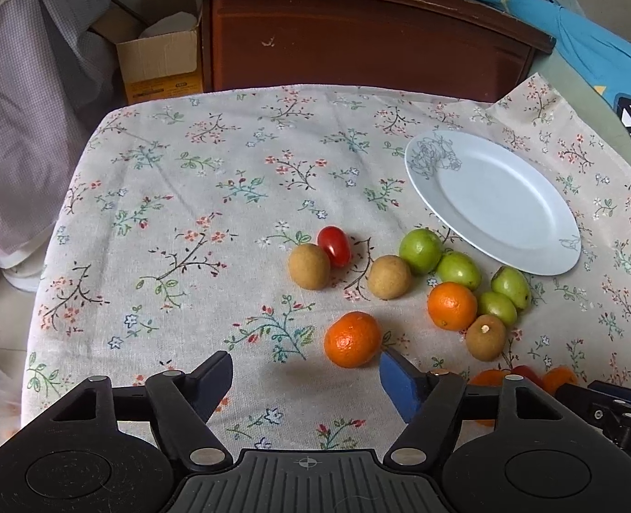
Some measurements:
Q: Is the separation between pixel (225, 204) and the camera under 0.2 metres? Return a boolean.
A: false
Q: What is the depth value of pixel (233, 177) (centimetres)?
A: 28 centimetres
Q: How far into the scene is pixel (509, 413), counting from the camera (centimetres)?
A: 7 centimetres
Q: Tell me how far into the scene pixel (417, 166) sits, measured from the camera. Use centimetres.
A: 30 centimetres
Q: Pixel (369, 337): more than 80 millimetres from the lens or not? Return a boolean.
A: true
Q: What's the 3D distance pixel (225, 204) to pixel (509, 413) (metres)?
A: 0.24 metres
